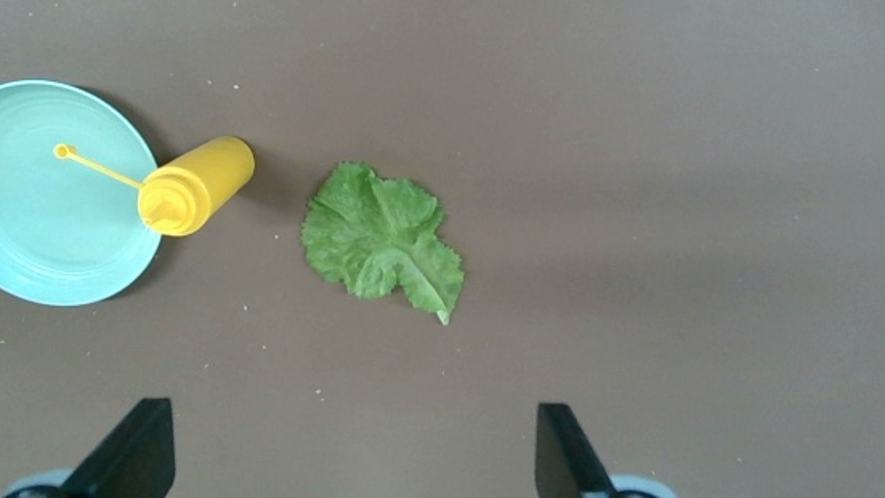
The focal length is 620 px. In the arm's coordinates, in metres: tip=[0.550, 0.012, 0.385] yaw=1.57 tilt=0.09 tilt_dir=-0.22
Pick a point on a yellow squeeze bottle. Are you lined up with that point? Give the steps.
Yellow squeeze bottle: pixel (181, 196)
Spot straight below the gripper: (393, 171)
Error right in the picture ≈ -0.131 m
Error up in the picture ≈ 0.011 m, ignoring height (the point only appears below the landing spot because of the viewpoint)
Picture right, in the arm's axes = (cos(yaw), sin(yaw)) = (cos(1.57), sin(1.57)) = (0.001, 1.000)
Picture up, in the arm's axes = (-sin(yaw), cos(yaw)) = (-1.000, 0.001)
Move = error right · picture right + error up · picture up = -0.131 · (0.001, 1.000) + 0.011 · (-1.000, 0.001) = (-0.011, -0.131) m
Target = tip + move = (0.550, 0.012) + (-0.011, -0.131) = (0.539, -0.119) m
Length of the move = √((-0.011)² + (-0.131)²) = 0.131 m
Lined up (within 0.02 m)? 0.131 ≥ 0.02, so no
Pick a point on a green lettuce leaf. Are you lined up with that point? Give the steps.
Green lettuce leaf: pixel (371, 240)
Spot straight below the gripper: (393, 171)
Error right in the picture ≈ -0.020 m
Error up in the picture ≈ -0.060 m
Picture right, in the arm's axes = (cos(yaw), sin(yaw)) = (cos(1.57), sin(1.57)) = (0.001, 1.000)
Picture up, in the arm's axes = (-sin(yaw), cos(yaw)) = (-1.000, 0.001)
Move = error right · picture right + error up · picture up = -0.020 · (0.001, 1.000) + (-0.060) · (-1.000, 0.001) = (0.060, -0.020) m
Target = tip + move = (0.550, 0.012) + (0.060, -0.020) = (0.610, -0.008) m
Length of the move = √(0.060² + (-0.020)²) = 0.063 m
Lined up (within 0.02 m)? 0.063 ≥ 0.02, so no
